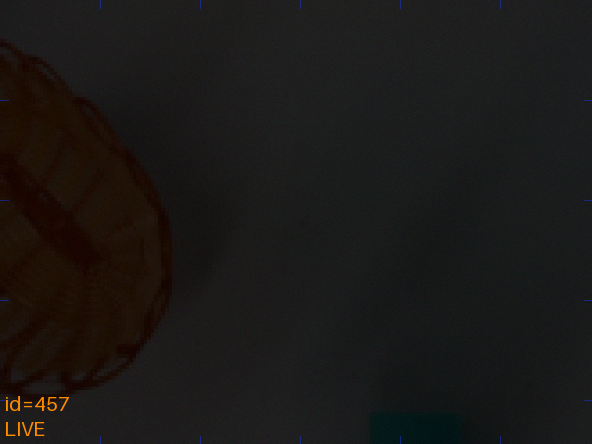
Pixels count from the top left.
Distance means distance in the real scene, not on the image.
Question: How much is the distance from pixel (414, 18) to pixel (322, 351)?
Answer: about 21.6 cm

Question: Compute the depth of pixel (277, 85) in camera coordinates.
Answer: about 37.8 cm

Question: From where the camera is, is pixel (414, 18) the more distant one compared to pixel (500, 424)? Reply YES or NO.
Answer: YES

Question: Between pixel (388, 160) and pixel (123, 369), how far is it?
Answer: about 20.7 cm

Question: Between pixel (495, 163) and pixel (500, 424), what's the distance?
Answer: about 14.6 cm

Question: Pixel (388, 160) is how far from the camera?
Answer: about 35.2 cm

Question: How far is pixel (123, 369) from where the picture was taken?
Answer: about 35.6 cm

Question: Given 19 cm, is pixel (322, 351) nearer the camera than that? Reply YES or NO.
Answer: NO

